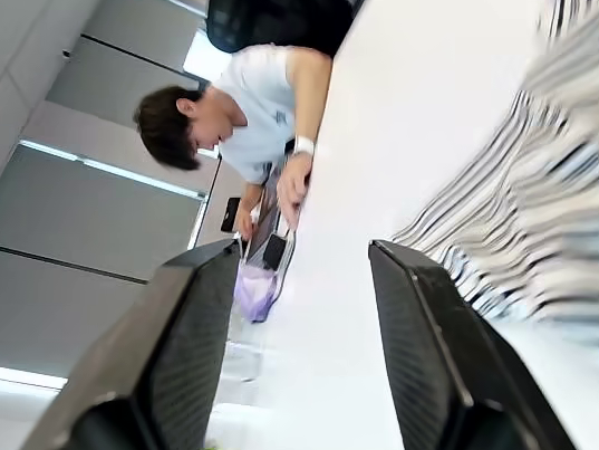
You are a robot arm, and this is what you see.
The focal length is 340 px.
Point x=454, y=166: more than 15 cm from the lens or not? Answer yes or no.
yes
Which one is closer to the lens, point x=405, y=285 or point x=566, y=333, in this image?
point x=405, y=285
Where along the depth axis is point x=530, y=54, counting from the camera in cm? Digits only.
23.4
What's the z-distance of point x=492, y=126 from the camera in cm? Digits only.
25.0
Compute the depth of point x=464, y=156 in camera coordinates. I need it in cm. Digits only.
27.0
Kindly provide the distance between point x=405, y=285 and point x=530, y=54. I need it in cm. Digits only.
25.3
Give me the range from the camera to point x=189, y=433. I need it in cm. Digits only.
6.8
